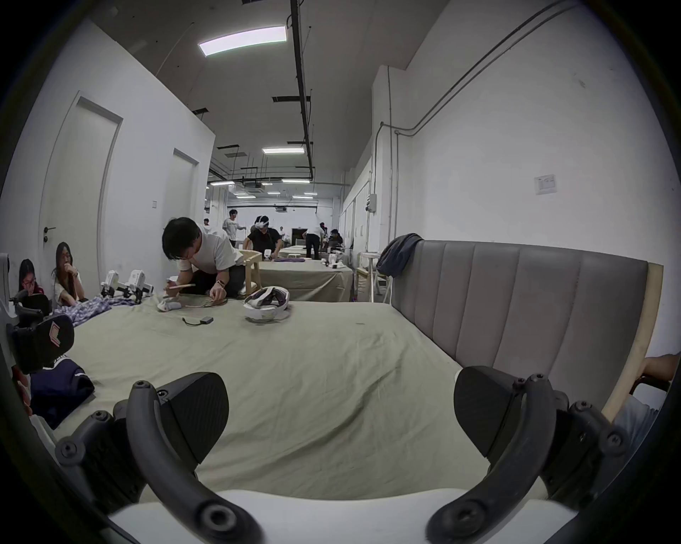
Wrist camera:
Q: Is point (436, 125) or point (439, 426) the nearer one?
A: point (439, 426)
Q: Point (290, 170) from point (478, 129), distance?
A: 7.11 m
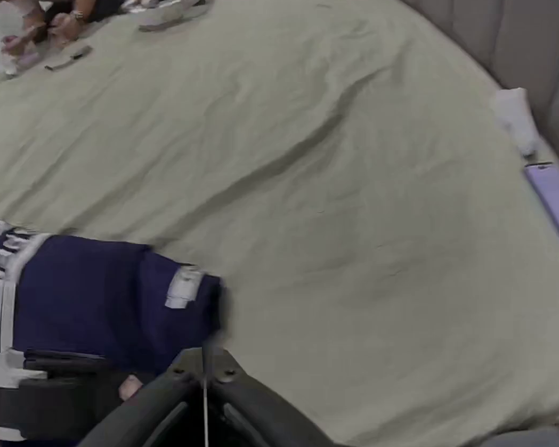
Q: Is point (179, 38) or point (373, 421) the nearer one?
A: point (373, 421)
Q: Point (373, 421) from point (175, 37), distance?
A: 0.74 m
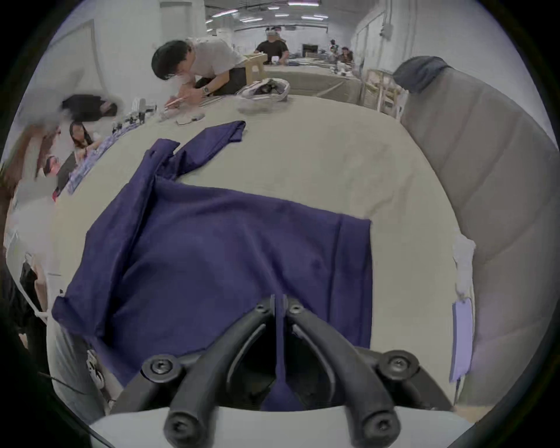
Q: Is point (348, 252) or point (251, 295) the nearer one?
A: point (251, 295)
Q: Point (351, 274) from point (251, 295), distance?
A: 0.14 m
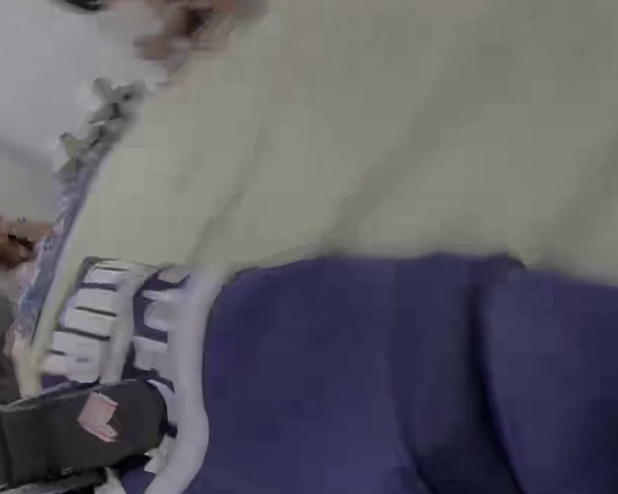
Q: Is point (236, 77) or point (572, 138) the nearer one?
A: point (572, 138)
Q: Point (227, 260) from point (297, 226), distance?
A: 0.07 m
